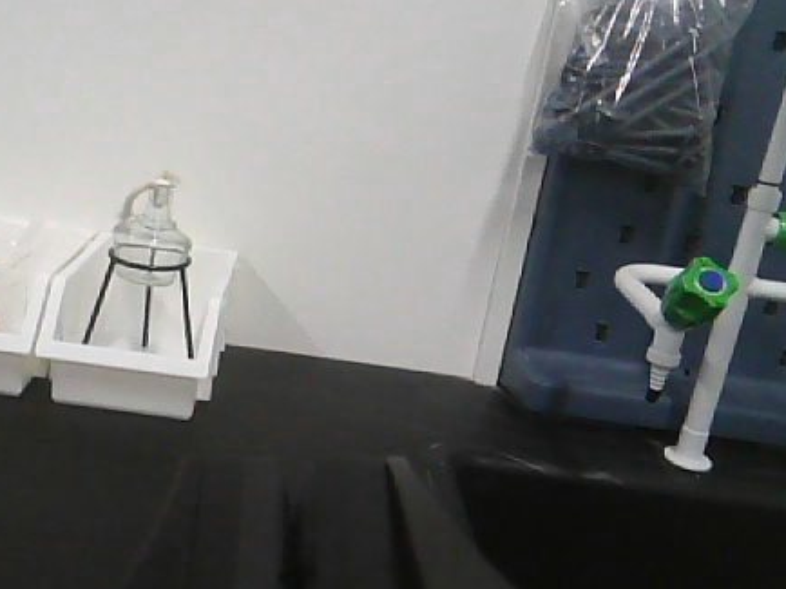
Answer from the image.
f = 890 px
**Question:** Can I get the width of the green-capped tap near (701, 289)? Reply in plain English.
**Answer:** I'd say 5.5 cm.

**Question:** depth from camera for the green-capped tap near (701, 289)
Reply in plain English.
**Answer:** Roughly 63.9 cm from the viewpoint.

